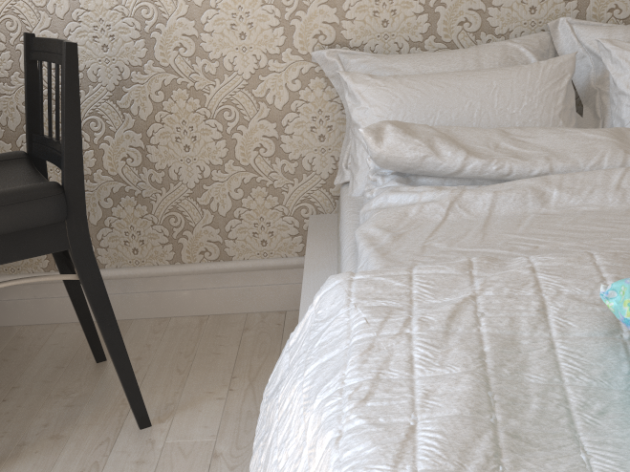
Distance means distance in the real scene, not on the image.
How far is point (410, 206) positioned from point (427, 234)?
0.10m

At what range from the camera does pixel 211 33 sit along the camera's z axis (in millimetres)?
2186

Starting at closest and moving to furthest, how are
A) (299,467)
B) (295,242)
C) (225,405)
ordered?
(299,467), (225,405), (295,242)

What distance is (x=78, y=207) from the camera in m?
1.67

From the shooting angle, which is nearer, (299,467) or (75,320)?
(299,467)

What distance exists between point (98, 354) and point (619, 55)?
1464mm

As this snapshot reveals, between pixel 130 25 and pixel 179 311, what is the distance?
2.69ft

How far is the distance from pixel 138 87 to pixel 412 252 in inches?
43.9

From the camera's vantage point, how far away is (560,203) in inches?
62.4

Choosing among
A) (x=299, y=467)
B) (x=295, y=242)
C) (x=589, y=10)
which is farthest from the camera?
(x=295, y=242)

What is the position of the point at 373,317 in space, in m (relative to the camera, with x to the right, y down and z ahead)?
(0.07, 0.10, 1.06)

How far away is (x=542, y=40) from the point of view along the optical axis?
2098 mm

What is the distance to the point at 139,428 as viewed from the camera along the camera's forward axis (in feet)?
6.16

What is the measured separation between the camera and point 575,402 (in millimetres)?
904

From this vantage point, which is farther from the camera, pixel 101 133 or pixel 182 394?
pixel 101 133

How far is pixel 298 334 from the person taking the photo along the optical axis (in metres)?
1.23

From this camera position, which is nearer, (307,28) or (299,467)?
(299,467)

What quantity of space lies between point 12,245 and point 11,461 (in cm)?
49

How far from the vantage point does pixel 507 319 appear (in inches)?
40.4

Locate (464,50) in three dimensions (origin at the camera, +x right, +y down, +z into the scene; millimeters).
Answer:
(364, -455, 2068)

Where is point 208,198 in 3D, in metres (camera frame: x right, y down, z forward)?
(-0.30, -0.11, 2.33)

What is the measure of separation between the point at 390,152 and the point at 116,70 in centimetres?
90

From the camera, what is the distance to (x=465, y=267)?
116 cm
